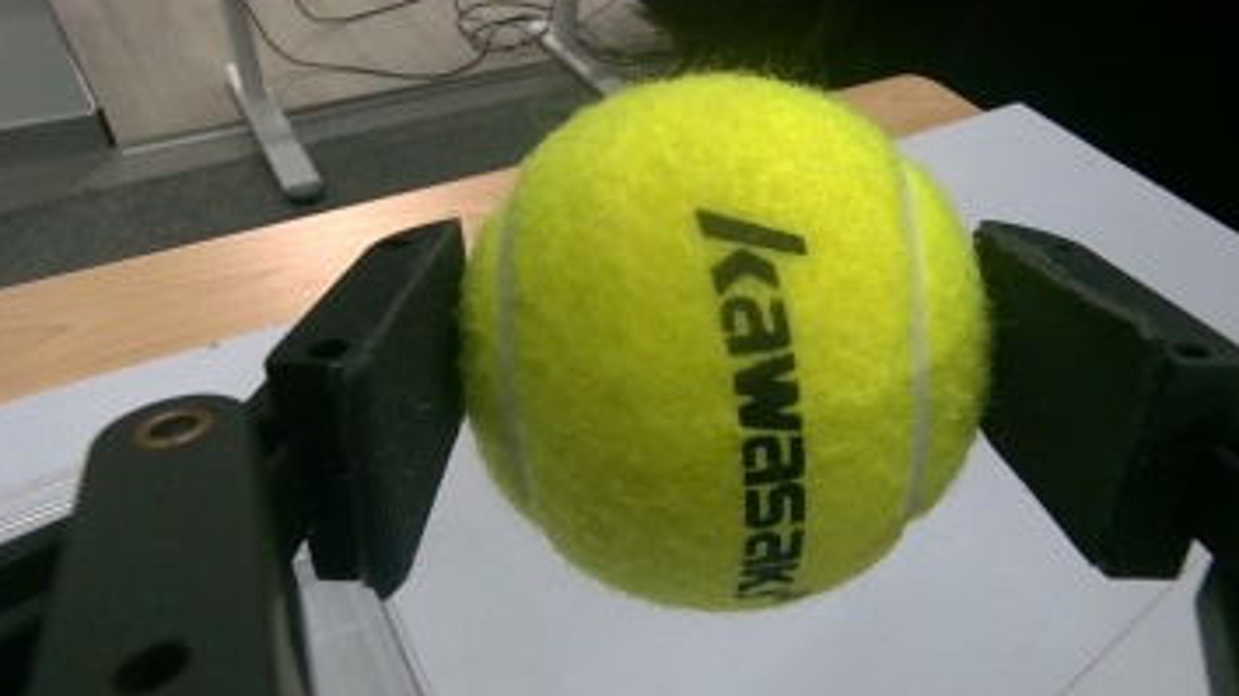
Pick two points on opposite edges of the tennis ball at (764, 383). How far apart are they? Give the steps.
True size: about 5.2 cm
Edges: (532, 153), (904, 523)
Size in the image = sqrt((904 - 532)^2 + (523 - 153)^2) = 525 px
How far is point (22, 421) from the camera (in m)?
0.286
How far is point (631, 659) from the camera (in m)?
0.252
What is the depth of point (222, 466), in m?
0.066
